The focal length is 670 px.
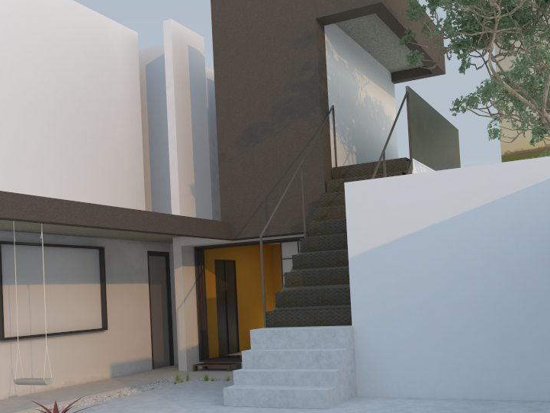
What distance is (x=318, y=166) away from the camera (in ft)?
31.7

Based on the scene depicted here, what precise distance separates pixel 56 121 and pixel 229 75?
263 cm

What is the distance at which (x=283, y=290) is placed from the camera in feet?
26.5

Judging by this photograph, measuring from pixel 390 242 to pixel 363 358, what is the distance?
1235 millimetres

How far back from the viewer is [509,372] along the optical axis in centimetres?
617

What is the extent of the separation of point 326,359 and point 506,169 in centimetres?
253

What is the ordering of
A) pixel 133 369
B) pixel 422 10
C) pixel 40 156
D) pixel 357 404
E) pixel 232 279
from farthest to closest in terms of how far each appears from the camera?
pixel 232 279, pixel 133 369, pixel 40 156, pixel 422 10, pixel 357 404

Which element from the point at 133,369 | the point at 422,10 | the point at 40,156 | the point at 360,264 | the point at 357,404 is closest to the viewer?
the point at 357,404

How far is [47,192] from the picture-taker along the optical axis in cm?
974

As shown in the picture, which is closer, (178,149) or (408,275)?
(408,275)

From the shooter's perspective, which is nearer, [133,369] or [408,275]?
[408,275]

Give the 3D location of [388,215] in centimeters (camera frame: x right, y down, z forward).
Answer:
(116, 9, 688)

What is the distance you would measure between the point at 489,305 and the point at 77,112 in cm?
695

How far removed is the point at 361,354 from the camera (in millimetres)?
6863

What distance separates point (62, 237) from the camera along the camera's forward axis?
988 cm

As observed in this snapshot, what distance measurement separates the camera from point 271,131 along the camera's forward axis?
10082mm

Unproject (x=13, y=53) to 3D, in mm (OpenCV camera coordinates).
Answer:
(-3563, -2074, 9530)

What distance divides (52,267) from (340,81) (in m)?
5.10

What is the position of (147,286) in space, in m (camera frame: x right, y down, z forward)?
(-2.16, 1.36, 11.44)

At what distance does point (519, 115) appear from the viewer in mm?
15252

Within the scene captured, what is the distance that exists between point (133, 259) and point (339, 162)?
3.79 m

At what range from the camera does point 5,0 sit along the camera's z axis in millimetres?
9537
